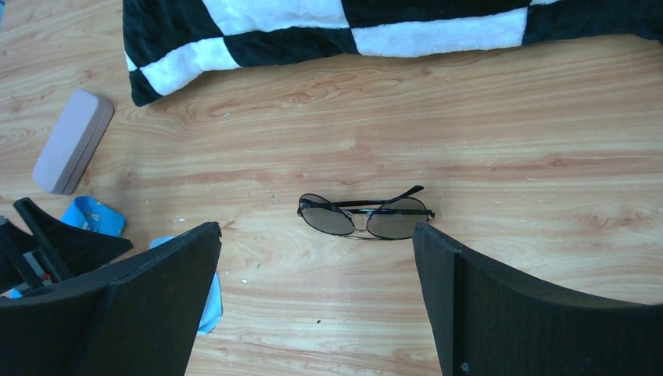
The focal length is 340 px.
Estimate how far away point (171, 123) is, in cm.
48.3
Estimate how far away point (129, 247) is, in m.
0.41
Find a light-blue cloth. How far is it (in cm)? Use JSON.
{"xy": [213, 311], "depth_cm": 40.0}
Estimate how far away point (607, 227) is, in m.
0.29
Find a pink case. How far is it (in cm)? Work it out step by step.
Location: (81, 124)
Endpoints: (47, 191), (96, 96)
Size in the image = √((96 − 47)² + (191 − 96)²) = 107 px
True size ≈ 16.0 cm
Distance from the camera = focal length × true size ÷ size in the image = 340 × 16.0 ÷ 107 = 50.8 cm
